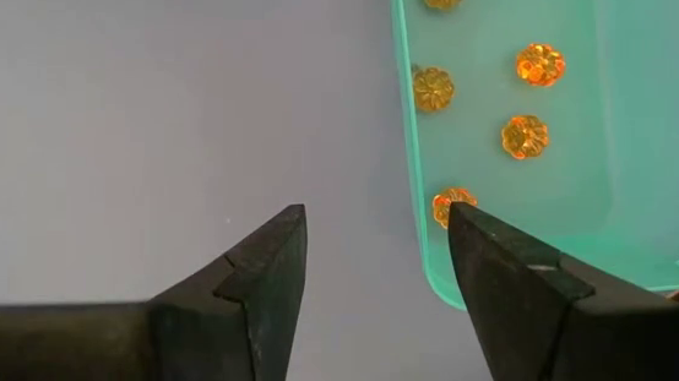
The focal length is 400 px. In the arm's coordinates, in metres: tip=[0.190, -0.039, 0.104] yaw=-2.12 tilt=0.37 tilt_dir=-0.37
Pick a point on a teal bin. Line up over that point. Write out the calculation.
Teal bin: at (623, 194)
Where the gripper would land: (372, 196)
Offset right in the image ≈ 0.130 m
Offset up in the image ≈ 0.002 m
Image right, in the arm's axes = (cos(yaw), sin(yaw)) = (cos(-2.12), sin(-2.12)) = (-0.522, -0.853)
Image up, in the arm's axes = (-sin(yaw), cos(yaw)) = (0.853, -0.522)
Move = offset right × image right + offset up × image up = 0.130 × (-0.522, -0.853) + 0.002 × (0.853, -0.522) = (-0.066, -0.112) m
New position = tip + move = (0.190, -0.039) + (-0.066, -0.112) = (0.124, -0.151) m
Distance to move = √((-0.066)² + (-0.112)²) = 0.130 m
Lined up already (within 0.02 m)? 0.130 ≥ 0.02, so no
